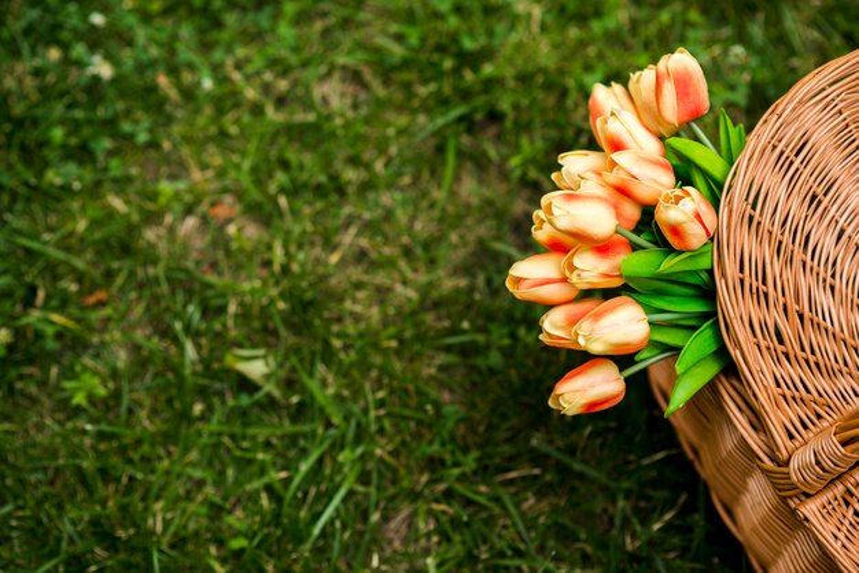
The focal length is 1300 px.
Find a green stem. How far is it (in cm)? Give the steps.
Position in the image: (674, 315)
Edge pixels: (648, 318), (710, 313)
Span in pixels = √((710 - 648)² + (318 - 313)²) = 62 px
True span ≈ 4.4 cm
Distance from the camera = focal length × true span / span in pixels = 1300 × 4.4 / 62 = 92.3 cm
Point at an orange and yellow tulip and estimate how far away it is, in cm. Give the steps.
Position in the image: (681, 88)
Edge pixels: (677, 51), (685, 124)
Span in pixels = √((685 - 677)² + (124 - 51)²) = 73 px
True span ≈ 5.3 cm
Distance from the camera = focal length × true span / span in pixels = 1300 × 5.3 / 73 = 94.4 cm
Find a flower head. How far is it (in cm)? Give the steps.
Position in the image: (589, 388)
Edge pixels: (549, 405), (620, 376)
Span in pixels = √((620 - 549)² + (405 - 376)²) = 77 px
True span ≈ 5.5 cm
Distance from the camera = focal length × true span / span in pixels = 1300 × 5.5 / 77 = 92.9 cm
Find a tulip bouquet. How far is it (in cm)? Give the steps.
Position in the image: (633, 240)
Edge pixels: (605, 407), (668, 54)
Span in pixels = √((668 - 605)² + (407 - 54)²) = 359 px
True span ≈ 25.7 cm
Distance from the camera = focal length × true span / span in pixels = 1300 × 25.7 / 359 = 93.1 cm
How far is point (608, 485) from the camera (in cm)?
118.4
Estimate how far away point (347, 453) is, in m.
1.20
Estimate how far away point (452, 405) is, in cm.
124.1
